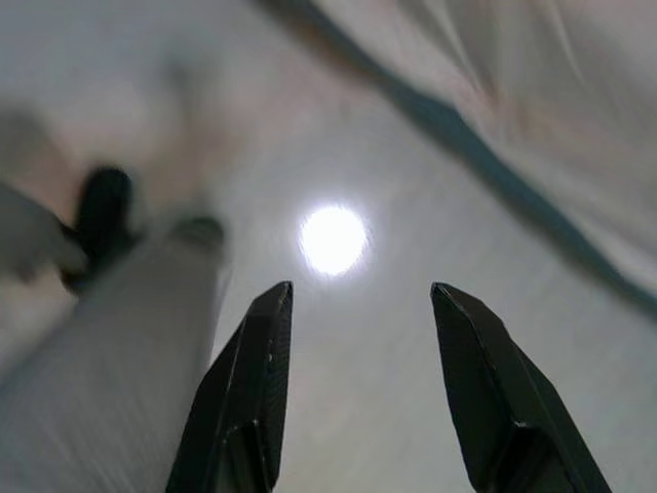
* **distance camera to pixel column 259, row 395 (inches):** 2.8
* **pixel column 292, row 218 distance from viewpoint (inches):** 25.4
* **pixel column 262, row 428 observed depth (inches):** 2.8
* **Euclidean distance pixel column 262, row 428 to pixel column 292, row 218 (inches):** 22.9
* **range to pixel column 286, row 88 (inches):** 24.6
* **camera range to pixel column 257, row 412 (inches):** 2.7
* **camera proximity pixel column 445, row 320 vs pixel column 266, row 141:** pixel column 445, row 320
